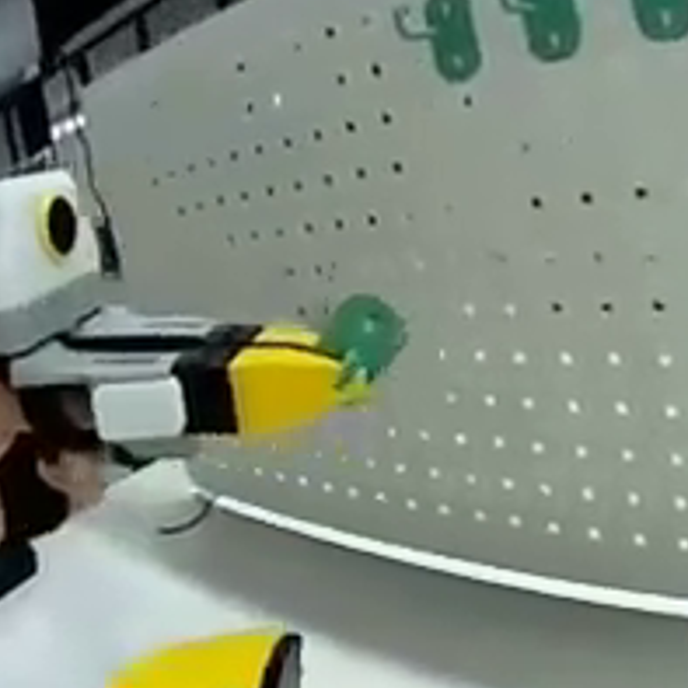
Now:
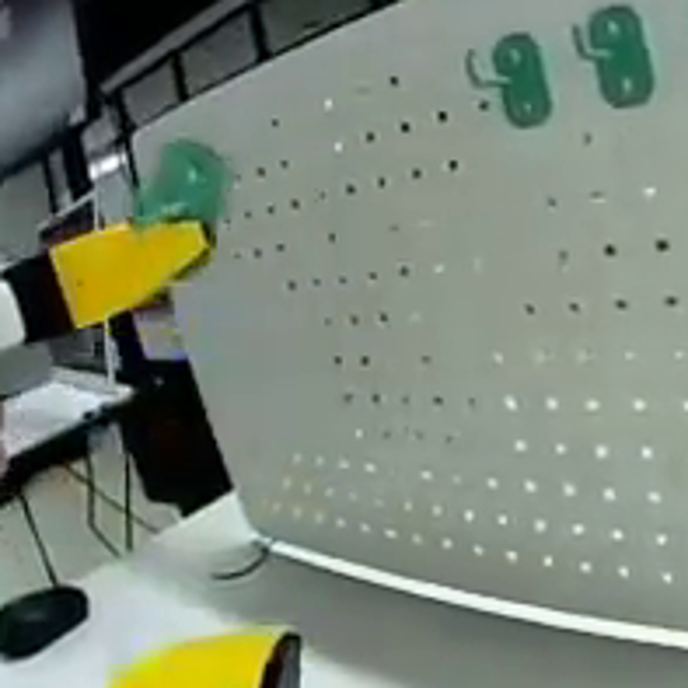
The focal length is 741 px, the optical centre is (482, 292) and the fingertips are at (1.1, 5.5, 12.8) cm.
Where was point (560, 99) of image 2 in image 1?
[489, 53]
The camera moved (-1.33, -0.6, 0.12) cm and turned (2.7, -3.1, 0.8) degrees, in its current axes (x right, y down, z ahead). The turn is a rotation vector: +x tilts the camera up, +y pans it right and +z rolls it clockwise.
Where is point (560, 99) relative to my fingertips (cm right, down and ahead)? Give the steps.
Same point in image 1: (489, 53)
Lens distortion: too large to triangulate
Depth by eye ≈ 32.7 cm
Right of the camera ≈ 3.5 cm
Down from the camera ≈ -8.8 cm
Offset = (right, down, depth) − fingertips = (3.5, -8.8, 32.7) − (1.1, 5.5, 12.8) = (2.4, -14.3, 19.9) cm
Would closing now pinch that exact spot? no
